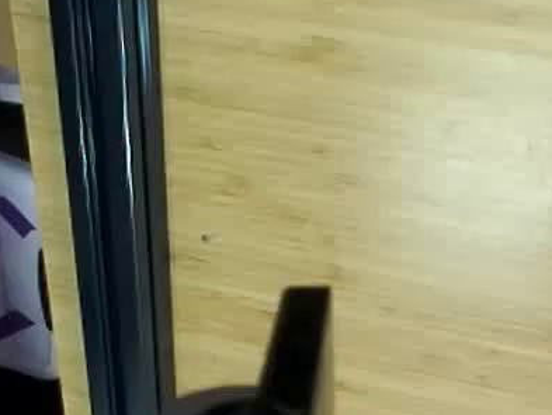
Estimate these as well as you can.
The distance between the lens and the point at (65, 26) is 60.7 cm.
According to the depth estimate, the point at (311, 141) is 63.5 cm from the camera.
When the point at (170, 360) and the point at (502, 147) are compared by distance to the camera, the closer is the point at (502, 147).
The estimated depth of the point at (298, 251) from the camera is 68.1 cm.
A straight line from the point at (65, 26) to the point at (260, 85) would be 11.5 cm long.
